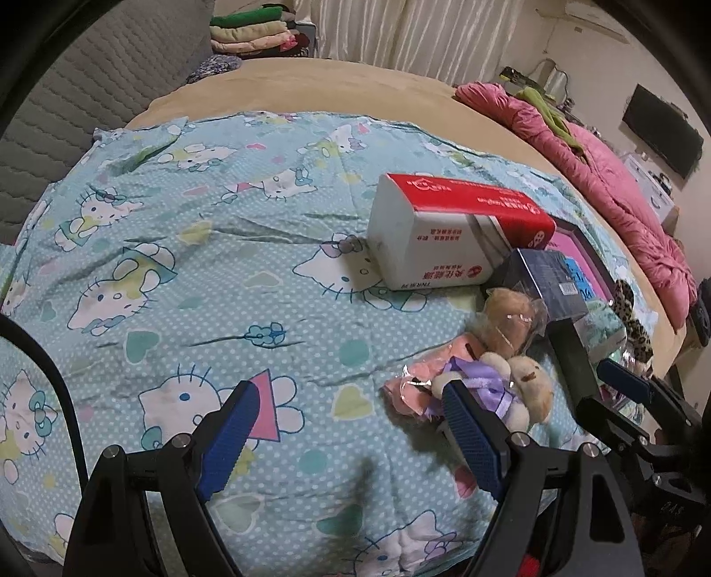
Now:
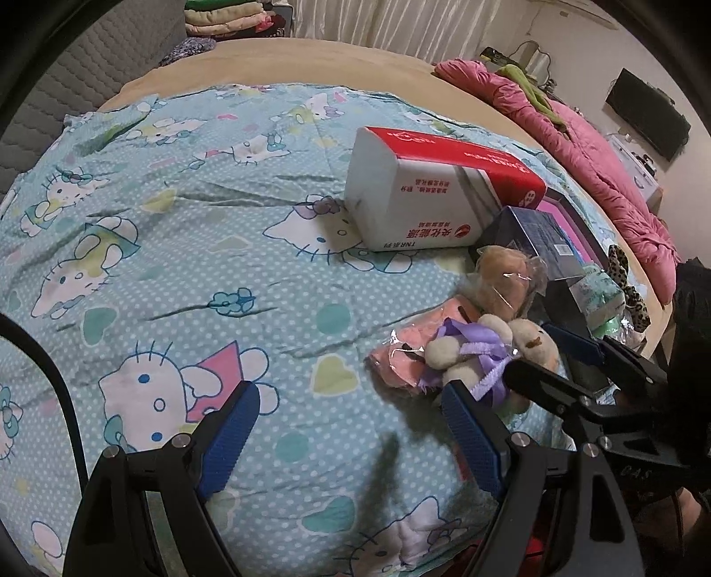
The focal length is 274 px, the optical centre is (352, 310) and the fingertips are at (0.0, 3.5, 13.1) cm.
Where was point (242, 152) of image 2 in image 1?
[272, 187]
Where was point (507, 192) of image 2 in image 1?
[517, 235]
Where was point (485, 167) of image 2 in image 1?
[496, 213]
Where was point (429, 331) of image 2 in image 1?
[437, 366]
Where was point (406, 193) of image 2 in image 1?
[422, 241]
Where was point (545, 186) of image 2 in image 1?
[556, 222]
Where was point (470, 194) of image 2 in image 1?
[481, 239]
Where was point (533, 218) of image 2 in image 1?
[541, 258]
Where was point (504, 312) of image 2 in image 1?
[505, 350]
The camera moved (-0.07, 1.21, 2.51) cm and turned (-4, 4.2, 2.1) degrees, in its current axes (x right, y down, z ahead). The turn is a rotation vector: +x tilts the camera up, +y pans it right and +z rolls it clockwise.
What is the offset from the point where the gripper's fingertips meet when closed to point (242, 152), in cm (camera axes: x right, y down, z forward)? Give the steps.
Match in image 1: (272, 187)
Lens distortion: too large to triangulate
Estimated depth ≈ 24.3 cm
Right of the camera ≈ -12.0 cm
Down from the camera ≈ -17.2 cm
From the fingertips = (right, down, depth) - fingertips = (-12.0, -17.2, 24.3) - (0.0, 3.5, 13.1) = (-12.0, -20.7, 11.2) cm
Between the fingers? no
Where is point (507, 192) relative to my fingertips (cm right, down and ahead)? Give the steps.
Match in image 1: (517, 235)
Lens distortion: too large to triangulate
Estimated depth ≈ 19.1 cm
Right of the camera ≈ 13.3 cm
Down from the camera ≈ -10.1 cm
From the fingertips = (right, down, depth) - fingertips = (13.3, -10.1, 19.1) - (0.0, 3.5, 13.1) = (13.3, -13.6, 6.0) cm
Between the fingers? no
